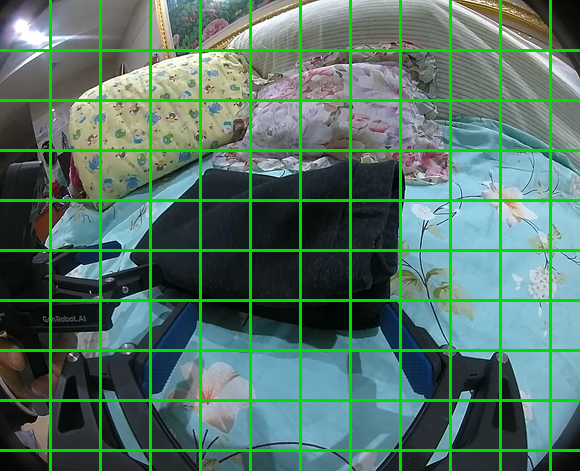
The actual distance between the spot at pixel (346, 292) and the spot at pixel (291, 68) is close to four hundred ninety millimetres.
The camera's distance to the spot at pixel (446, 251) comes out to one hundred eighty-one millimetres.
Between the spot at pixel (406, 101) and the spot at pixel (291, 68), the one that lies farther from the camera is the spot at pixel (291, 68).
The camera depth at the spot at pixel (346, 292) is one hundred seventeen millimetres.
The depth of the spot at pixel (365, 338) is one hundred forty-three millimetres.
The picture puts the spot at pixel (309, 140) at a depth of three hundred sixty-seven millimetres.
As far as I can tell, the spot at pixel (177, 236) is one hundred ninety-six millimetres from the camera.
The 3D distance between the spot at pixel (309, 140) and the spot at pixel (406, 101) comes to one hundred ninety-three millimetres.
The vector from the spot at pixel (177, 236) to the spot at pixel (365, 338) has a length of one hundred eighty-six millimetres.
